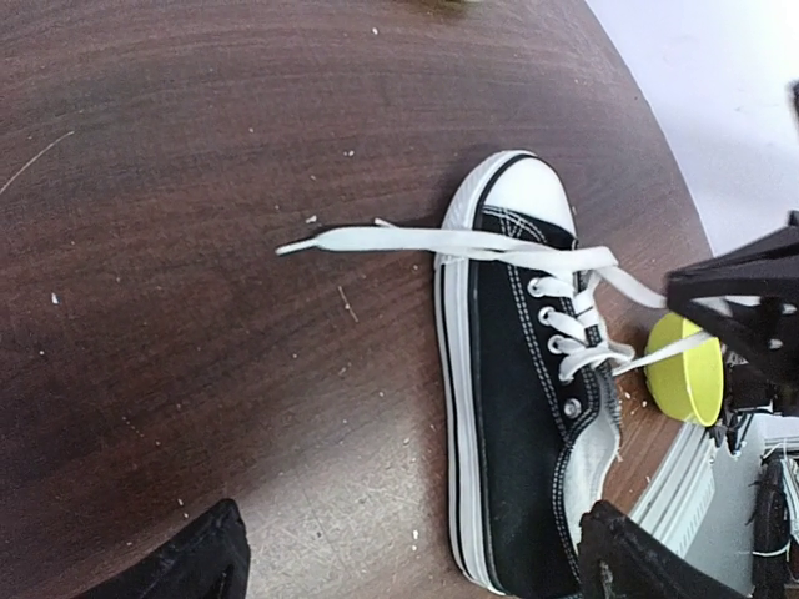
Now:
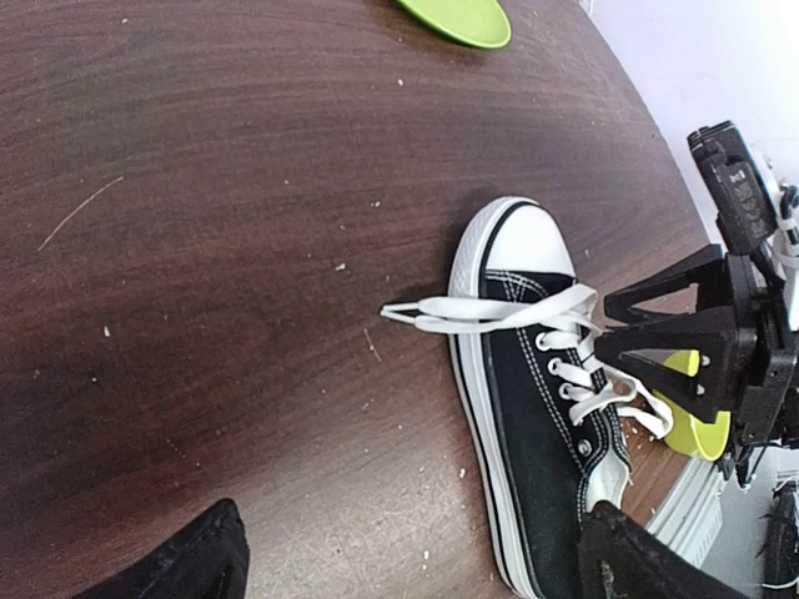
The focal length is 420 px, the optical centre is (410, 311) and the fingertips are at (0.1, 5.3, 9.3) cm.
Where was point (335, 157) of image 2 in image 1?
[304, 105]
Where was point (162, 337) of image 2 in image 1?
[115, 302]
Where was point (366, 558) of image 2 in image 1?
[350, 541]
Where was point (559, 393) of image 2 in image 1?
[548, 347]
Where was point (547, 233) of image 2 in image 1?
[549, 186]
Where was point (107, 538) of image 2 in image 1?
[65, 531]
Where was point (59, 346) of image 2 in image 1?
[4, 317]
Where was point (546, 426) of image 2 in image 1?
[529, 384]
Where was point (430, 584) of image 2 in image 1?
[420, 567]
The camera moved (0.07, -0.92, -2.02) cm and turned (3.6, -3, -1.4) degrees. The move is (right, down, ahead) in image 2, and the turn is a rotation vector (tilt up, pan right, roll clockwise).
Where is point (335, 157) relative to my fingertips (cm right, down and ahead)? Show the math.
Match in image 1: (304, 105)
Lens distortion: too large to triangulate
Depth by eye ≈ 23.3 cm
Right of the camera ≈ -4.4 cm
Down from the camera ≈ -9.0 cm
Offset = (right, down, depth) - fingertips = (-4.4, -9.0, 23.3) - (0.1, 5.3, 9.3) = (-4.5, -14.3, 14.0) cm
Would closing now pinch that exact spot? no
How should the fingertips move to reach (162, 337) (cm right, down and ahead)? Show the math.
Match in image 1: (115, 302)
Lens distortion: too large to triangulate
Depth by eye ≈ 16.4 cm
Right of the camera ≈ -10.9 cm
Down from the camera ≈ 1.1 cm
Offset = (right, down, depth) - fingertips = (-10.9, 1.1, 16.4) - (0.1, 5.3, 9.3) = (-11.0, -4.2, 7.1) cm
Would closing now pinch that exact spot? no
